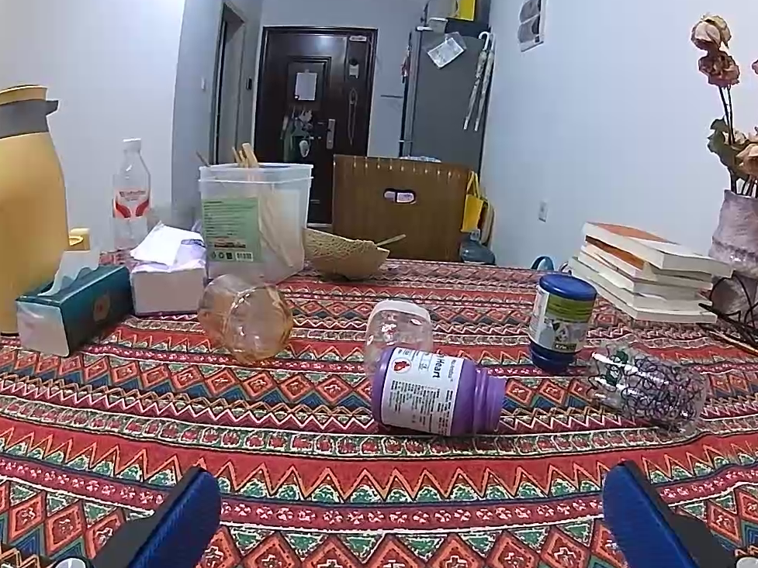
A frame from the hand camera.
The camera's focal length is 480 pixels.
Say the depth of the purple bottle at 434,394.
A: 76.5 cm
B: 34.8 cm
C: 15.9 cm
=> B
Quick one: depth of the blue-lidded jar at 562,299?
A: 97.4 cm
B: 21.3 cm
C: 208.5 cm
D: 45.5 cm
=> D
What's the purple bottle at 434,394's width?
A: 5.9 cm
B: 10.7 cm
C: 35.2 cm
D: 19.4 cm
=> A
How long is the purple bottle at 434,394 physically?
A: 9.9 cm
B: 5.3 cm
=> A
